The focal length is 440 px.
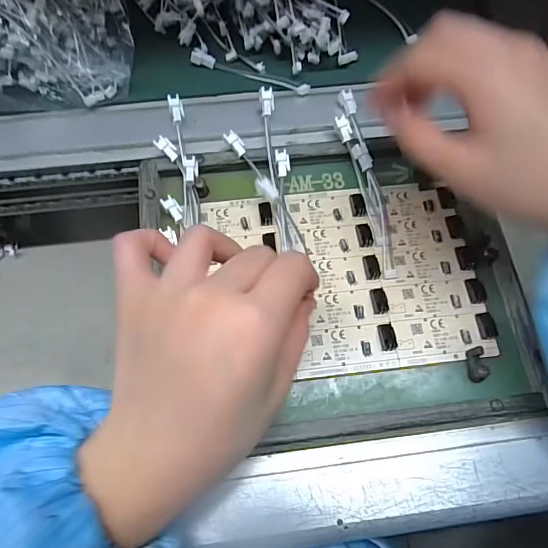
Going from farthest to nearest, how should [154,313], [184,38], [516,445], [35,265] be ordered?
[35,265] → [184,38] → [516,445] → [154,313]

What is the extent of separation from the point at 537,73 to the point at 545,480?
0.212 m

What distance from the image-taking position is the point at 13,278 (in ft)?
1.327

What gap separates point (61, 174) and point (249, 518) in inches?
10.55

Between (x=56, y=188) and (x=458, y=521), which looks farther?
(x=56, y=188)

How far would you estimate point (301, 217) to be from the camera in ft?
1.030

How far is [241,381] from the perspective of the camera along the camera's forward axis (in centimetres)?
17.3

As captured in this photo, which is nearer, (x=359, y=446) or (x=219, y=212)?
(x=359, y=446)

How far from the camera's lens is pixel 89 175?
32.8cm

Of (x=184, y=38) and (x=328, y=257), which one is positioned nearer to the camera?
(x=328, y=257)

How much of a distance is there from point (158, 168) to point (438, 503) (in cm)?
27.6

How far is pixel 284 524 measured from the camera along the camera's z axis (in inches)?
9.05

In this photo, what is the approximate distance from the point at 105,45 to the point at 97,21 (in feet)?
0.054

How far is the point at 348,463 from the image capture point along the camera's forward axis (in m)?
0.245

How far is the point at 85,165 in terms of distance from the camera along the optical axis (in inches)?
12.79

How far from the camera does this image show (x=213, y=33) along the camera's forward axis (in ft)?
1.208

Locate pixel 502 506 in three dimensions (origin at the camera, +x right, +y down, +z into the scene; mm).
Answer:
(126, 128, 239)

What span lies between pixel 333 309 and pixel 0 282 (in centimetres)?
31.3

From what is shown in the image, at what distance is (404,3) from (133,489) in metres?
0.490

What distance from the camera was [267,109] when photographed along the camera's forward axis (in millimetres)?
323

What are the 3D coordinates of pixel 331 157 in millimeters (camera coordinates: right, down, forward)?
(43, -86, 333)

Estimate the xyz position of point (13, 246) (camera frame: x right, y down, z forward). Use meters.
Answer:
(-0.245, -0.026, 0.410)

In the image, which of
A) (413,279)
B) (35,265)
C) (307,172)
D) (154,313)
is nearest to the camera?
(154,313)
